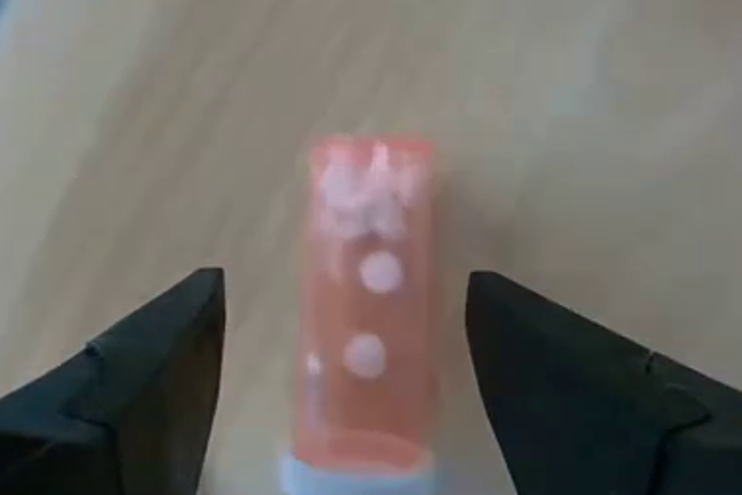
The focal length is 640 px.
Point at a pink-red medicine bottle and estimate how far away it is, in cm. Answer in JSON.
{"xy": [365, 323], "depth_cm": 11.7}
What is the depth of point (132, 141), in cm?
13.3
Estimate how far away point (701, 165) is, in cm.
11.7
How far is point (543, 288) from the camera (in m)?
0.121
